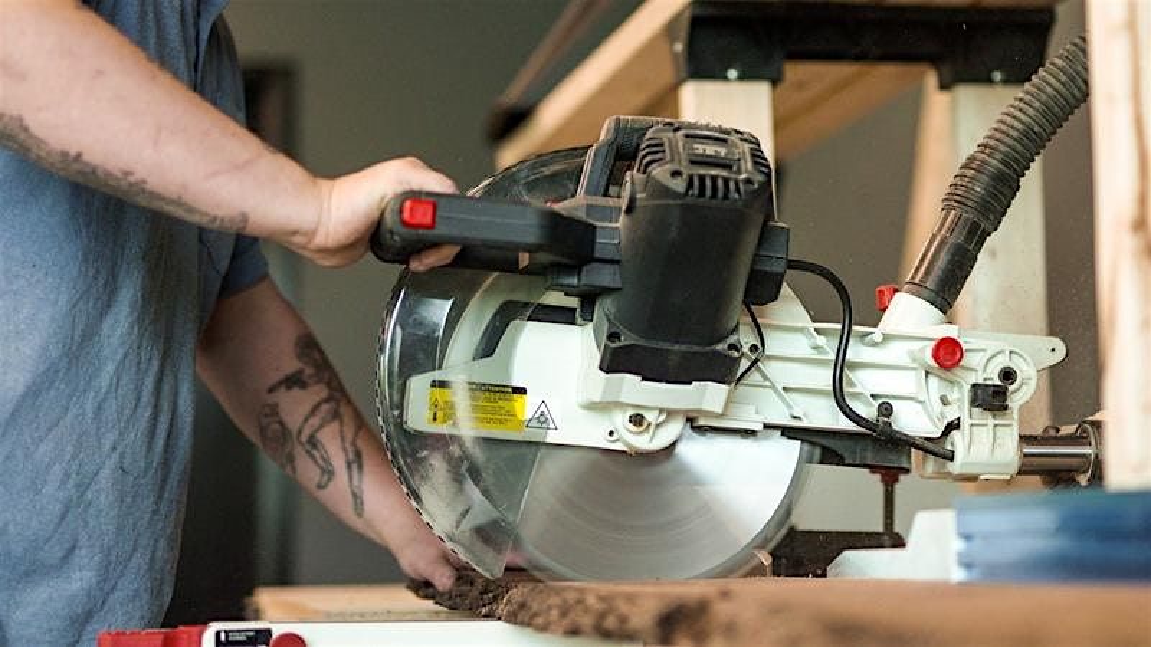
The distance of pixel x=1109, y=85 from the black motor housing at x=688, y=255 is about 0.36 metres.
Comparing pixel x=1089, y=503 and the circular saw blade at x=567, y=482, the smaller distance from the camera belongs to pixel x=1089, y=503.
In camera coordinates, the miter saw has a depth of 1.57 metres.
